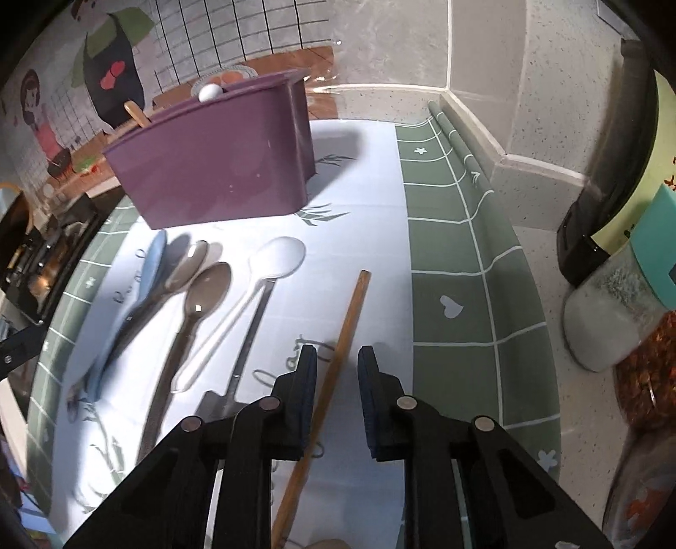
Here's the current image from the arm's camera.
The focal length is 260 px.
Out of the spot at <331, 205> and the spot at <318, 422>, the one further from the camera is the spot at <331, 205>.
As far as I can tell, the spot at <290, 255> is 176 mm from the camera.
The photo places the spot at <286, 223> at a depth of 195 mm.
Measured from the camera, the spot at <254, 126> is 136 mm away.
In camera coordinates, the spot at <125, 396> has a depth of 125 mm.
The distance of the spot at <290, 255> from the spot at <331, 205> is about 57 mm.
The distance from the camera to the spot at <205, 152> is 149 mm.
